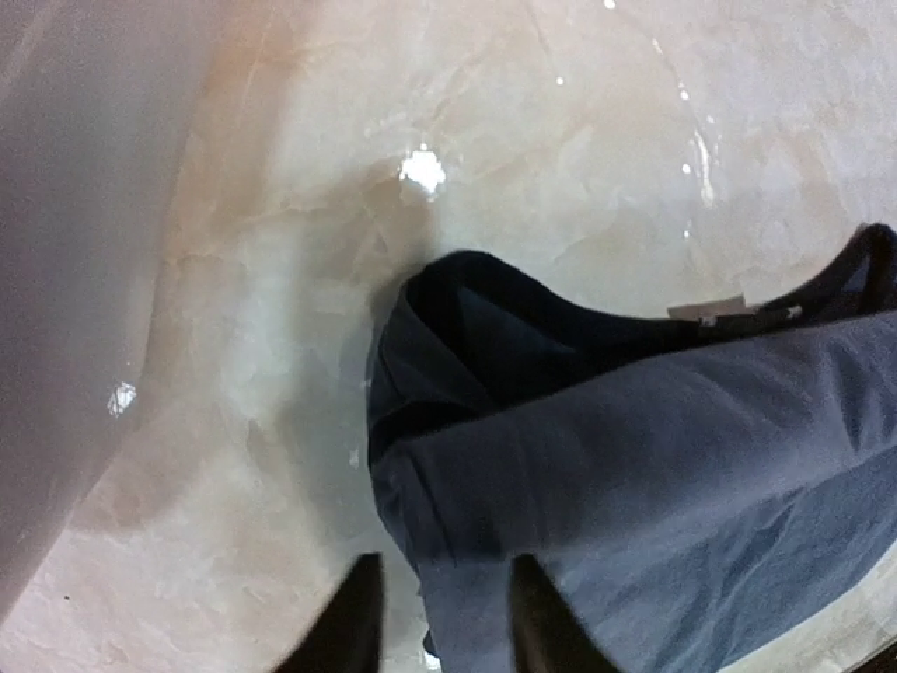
> how much to nudge the hand left or right for the navy garment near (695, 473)
[A] 7.4 centimeters left [B] 7.4 centimeters right
[B] 7.4 centimeters right
